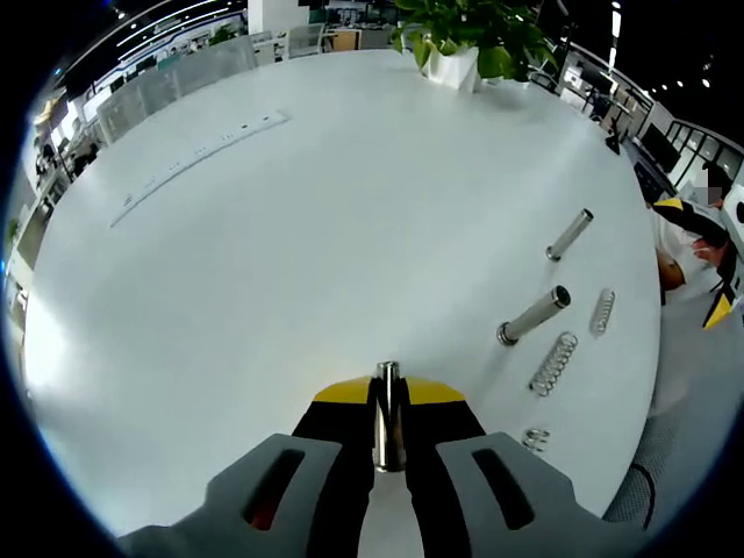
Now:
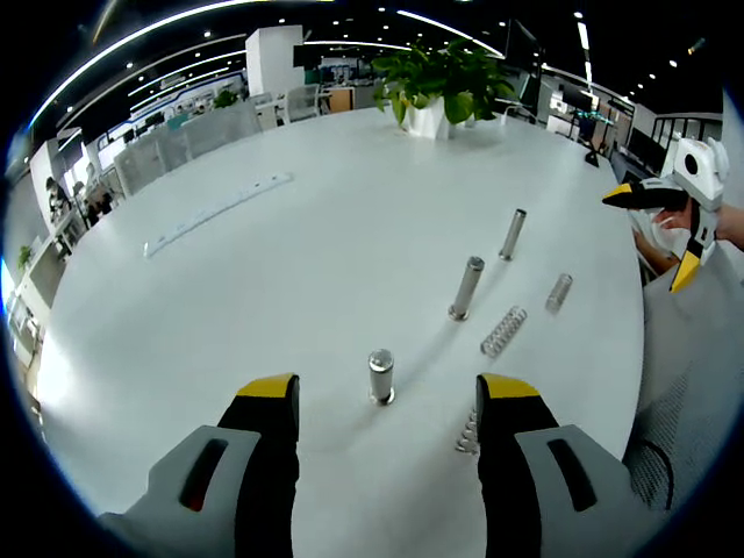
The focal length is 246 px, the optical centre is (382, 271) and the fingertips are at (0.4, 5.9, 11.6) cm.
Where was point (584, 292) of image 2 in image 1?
[622, 311]
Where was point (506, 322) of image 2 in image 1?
[558, 354]
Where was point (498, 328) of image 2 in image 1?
[548, 361]
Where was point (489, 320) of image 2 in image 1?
[539, 348]
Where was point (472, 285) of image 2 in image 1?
[545, 318]
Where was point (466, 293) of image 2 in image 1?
[533, 323]
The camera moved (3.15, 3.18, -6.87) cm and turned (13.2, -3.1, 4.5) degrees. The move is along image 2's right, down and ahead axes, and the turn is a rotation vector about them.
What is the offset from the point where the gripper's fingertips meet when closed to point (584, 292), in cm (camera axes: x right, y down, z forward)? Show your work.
Same point in image 1: (622, 311)
Lens distortion: too large to triangulate
Depth ≈ 20.9 cm
Right of the camera ≈ 23.0 cm
Down from the camera ≈ 2.4 cm
Offset = (right, down, depth) − fingertips = (23.0, 2.4, 20.9) − (0.4, 5.9, 11.6) = (22.6, -3.5, 9.3) cm
Between the fingers? no
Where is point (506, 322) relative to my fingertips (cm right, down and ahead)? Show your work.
Same point in image 1: (558, 354)
Lens distortion: too large to triangulate
Depth ≈ 18.1 cm
Right of the camera ≈ 10.2 cm
Down from the camera ≈ 4.2 cm
Offset = (right, down, depth) − fingertips = (10.2, 4.2, 18.1) − (0.4, 5.9, 11.6) = (9.8, -1.7, 6.5) cm
Between the fingers? no
